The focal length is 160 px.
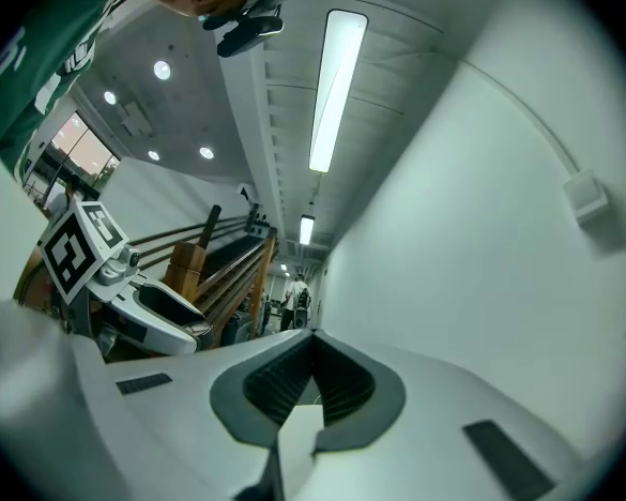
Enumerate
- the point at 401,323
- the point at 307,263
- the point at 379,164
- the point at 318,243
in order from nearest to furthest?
the point at 401,323 → the point at 379,164 → the point at 318,243 → the point at 307,263

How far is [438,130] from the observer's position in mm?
574

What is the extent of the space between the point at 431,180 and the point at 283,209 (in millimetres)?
2505

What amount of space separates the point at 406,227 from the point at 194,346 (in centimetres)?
99.7

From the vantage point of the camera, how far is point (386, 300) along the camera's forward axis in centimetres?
89.8

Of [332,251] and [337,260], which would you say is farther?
[332,251]

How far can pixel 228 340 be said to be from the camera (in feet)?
6.32

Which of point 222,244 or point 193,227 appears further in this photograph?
point 222,244

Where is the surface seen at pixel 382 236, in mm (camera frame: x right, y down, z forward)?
(521, -109, 1151)

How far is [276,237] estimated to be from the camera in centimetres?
341.3

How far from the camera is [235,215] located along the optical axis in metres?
4.24

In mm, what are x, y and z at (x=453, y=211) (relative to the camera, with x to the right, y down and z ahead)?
(541, -153, 500)

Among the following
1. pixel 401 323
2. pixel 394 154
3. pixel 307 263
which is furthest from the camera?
pixel 307 263

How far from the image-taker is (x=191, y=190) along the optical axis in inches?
92.00

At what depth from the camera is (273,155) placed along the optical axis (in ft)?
5.43

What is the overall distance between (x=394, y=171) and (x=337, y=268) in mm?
1725

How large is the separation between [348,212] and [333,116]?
5.647 feet

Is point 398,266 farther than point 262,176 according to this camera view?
No

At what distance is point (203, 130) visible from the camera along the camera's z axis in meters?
2.10

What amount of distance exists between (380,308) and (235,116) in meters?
1.84

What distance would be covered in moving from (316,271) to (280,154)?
3073 millimetres

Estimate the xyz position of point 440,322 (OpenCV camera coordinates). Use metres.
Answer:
(0.461, 0.260, 0.464)

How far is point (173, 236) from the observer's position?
2187mm
